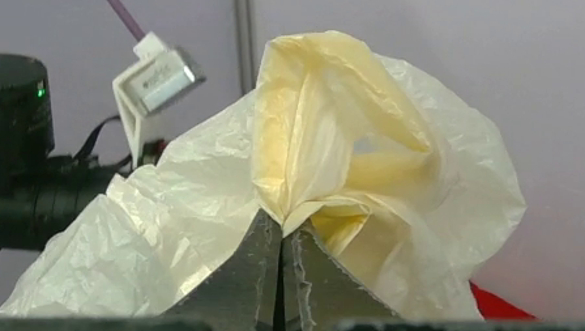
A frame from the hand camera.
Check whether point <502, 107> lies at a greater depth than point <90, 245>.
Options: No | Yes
Yes
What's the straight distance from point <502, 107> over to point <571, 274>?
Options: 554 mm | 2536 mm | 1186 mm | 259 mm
259 mm
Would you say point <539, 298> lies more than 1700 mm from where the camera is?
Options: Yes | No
No
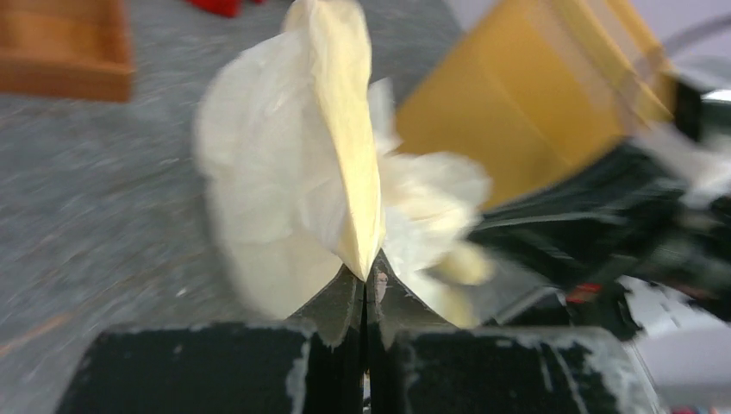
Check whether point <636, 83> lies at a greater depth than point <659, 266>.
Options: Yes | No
Yes
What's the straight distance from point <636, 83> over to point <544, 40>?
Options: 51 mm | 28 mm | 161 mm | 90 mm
90 mm
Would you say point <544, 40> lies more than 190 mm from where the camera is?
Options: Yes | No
Yes
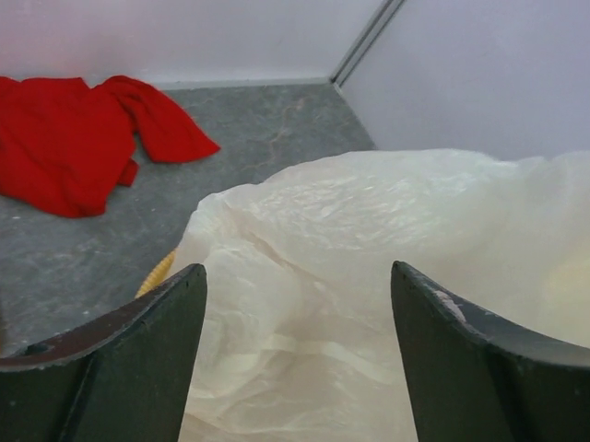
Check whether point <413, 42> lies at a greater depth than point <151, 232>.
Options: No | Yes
Yes
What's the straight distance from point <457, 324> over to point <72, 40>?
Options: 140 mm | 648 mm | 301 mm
648 mm
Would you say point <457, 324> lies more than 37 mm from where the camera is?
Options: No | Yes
Yes
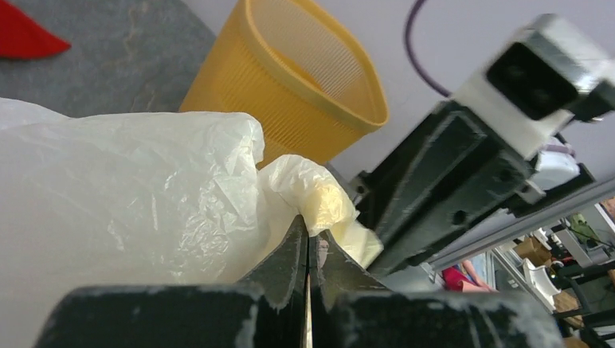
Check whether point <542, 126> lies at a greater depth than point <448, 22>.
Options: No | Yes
No
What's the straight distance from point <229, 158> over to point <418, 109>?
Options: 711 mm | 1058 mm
711 mm
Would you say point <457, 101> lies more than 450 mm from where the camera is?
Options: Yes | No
No
